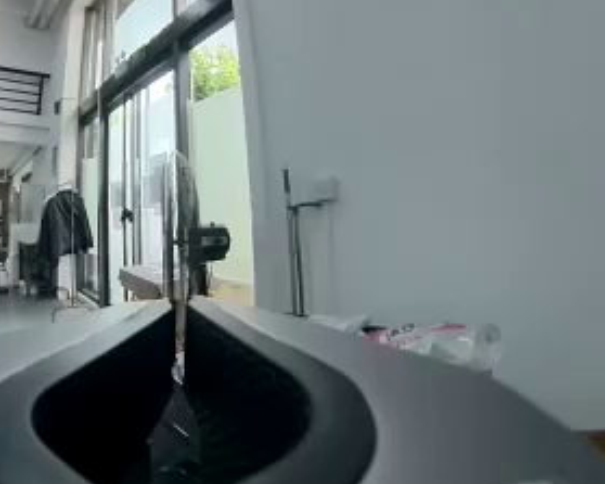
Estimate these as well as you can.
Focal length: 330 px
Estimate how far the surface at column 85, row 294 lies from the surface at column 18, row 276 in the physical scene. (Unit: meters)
Approximately 1.17 m.
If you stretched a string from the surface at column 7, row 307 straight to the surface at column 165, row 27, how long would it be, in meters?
Approximately 3.44 m.
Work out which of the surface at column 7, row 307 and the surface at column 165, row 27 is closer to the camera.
The surface at column 165, row 27.
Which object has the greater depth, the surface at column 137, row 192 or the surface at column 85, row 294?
The surface at column 85, row 294.
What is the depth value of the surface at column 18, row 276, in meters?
Approximately 3.36 m.
